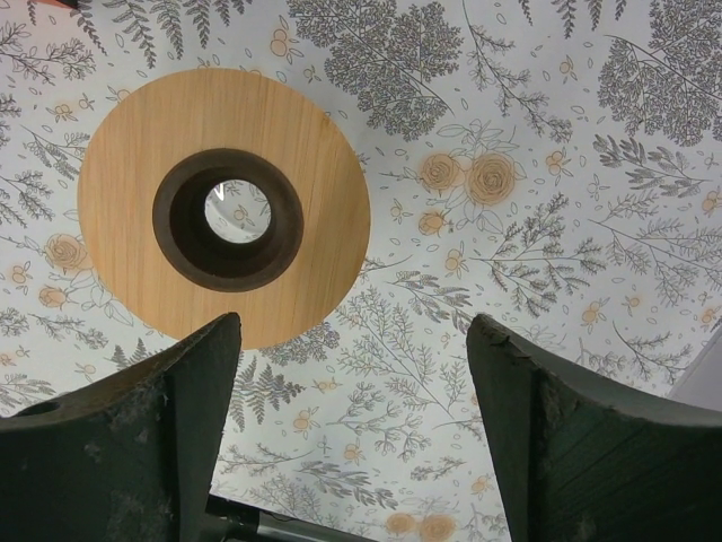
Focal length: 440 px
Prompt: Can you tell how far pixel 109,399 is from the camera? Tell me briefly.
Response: From the viewpoint of this photo, pixel 109,399 is 3.2 inches away.

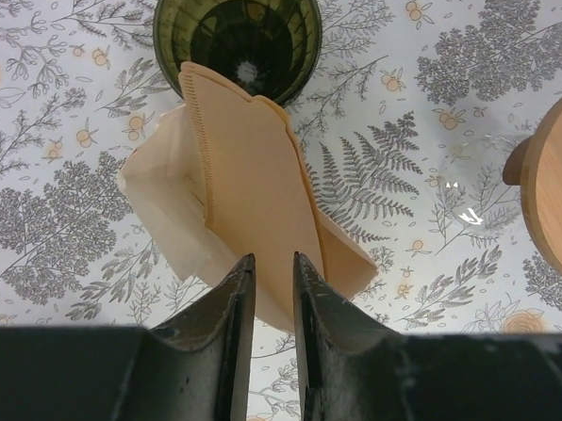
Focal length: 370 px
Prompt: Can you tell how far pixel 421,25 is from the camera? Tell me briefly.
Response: From the viewpoint of this photo, pixel 421,25 is 12.3 inches away.

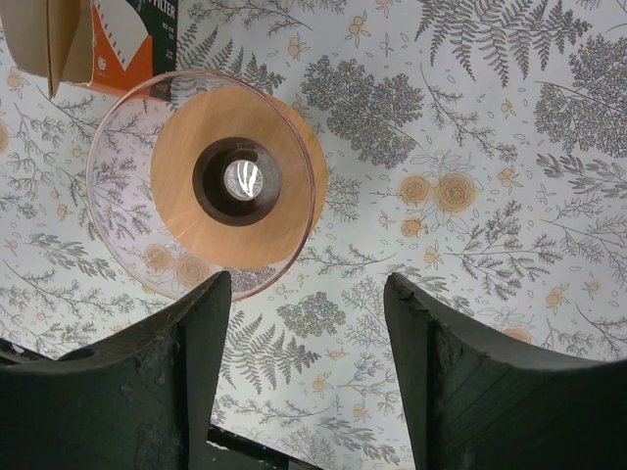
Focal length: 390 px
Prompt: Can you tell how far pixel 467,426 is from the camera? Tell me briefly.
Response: From the viewpoint of this photo, pixel 467,426 is 2.9 inches away.

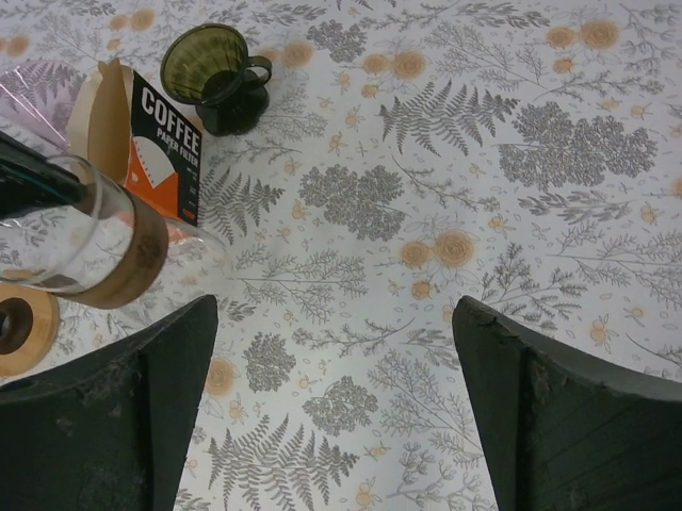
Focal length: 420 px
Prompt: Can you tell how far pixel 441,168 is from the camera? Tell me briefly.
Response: From the viewpoint of this photo, pixel 441,168 is 18.3 inches away.

